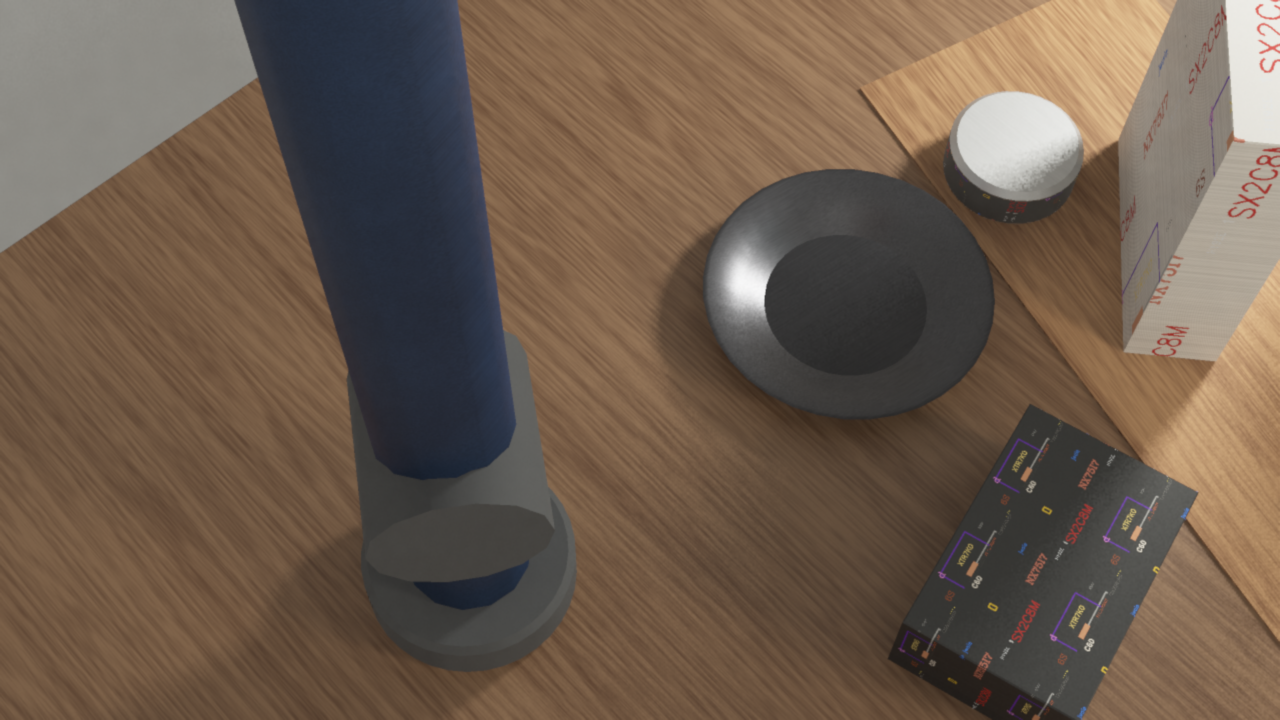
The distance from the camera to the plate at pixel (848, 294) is 110.2 cm.
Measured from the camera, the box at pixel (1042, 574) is 95.3 cm away.
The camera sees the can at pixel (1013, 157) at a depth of 111.2 cm.
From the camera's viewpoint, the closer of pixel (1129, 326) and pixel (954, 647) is pixel (954, 647).
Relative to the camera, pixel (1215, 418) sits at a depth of 106.5 cm.
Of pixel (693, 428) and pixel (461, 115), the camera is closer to pixel (461, 115).
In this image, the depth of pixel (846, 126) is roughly 116.8 cm.
